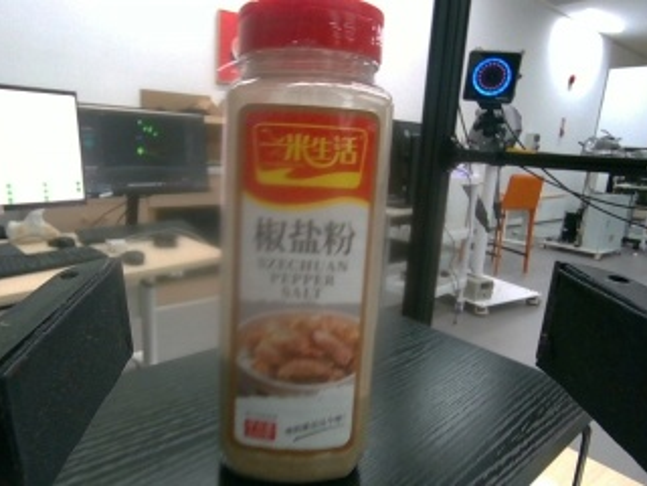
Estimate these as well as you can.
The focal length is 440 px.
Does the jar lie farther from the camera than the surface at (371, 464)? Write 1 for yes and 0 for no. 0
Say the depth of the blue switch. not in frame
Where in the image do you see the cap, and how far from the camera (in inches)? (310, 25), 6.4 inches
